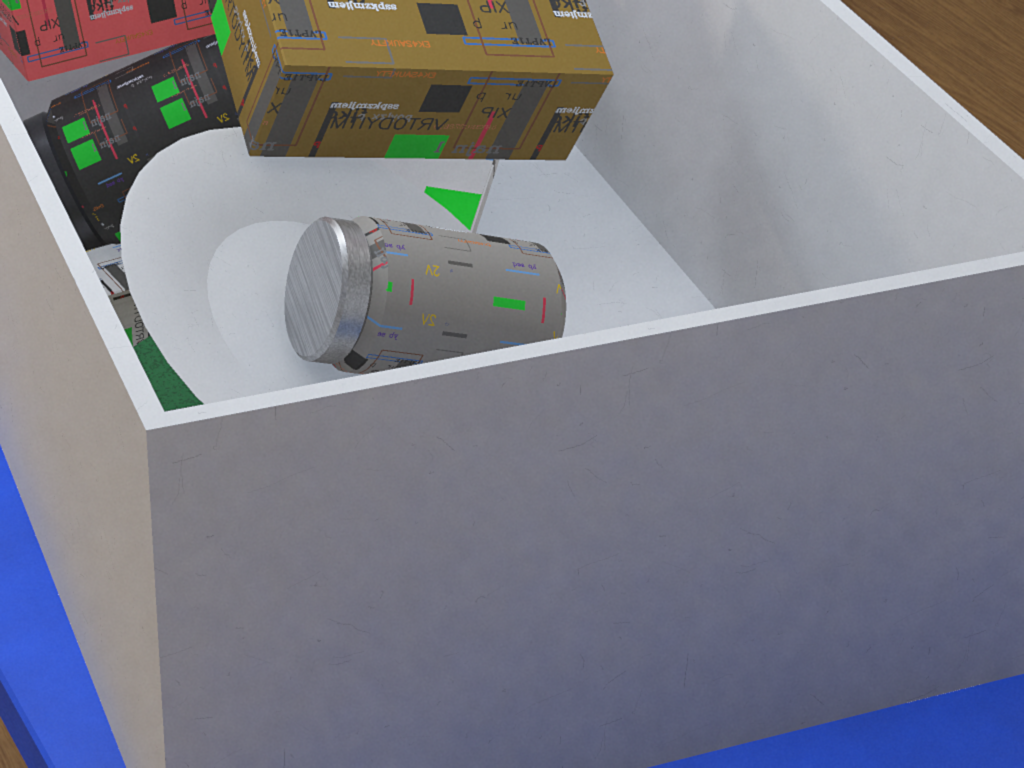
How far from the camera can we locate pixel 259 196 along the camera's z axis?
1.188 m

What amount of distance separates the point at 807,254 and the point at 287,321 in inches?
10.81

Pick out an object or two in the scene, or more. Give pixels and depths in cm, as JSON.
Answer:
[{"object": "box", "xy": [412, 77], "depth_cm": 117.5}]

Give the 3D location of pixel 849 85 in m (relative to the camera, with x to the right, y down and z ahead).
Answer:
(0.158, -0.140, 1.176)

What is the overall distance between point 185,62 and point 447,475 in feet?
1.461

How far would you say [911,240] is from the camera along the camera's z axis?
45.17 inches

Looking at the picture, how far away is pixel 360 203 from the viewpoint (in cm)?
122.2

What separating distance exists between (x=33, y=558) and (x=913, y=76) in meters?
0.460

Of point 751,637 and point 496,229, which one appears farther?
point 496,229

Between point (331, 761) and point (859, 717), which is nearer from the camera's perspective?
point (331, 761)

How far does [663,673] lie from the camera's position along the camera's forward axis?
40.79 inches

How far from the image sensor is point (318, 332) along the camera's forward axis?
1108mm

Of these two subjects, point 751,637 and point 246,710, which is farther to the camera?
point 751,637

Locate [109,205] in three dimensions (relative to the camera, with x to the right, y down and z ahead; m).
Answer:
(-0.209, -0.093, 1.304)

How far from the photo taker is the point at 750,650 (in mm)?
1048

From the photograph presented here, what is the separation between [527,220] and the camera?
1440 millimetres

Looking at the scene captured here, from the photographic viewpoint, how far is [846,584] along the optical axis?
3.440 feet

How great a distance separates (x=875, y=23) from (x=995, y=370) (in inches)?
89.56
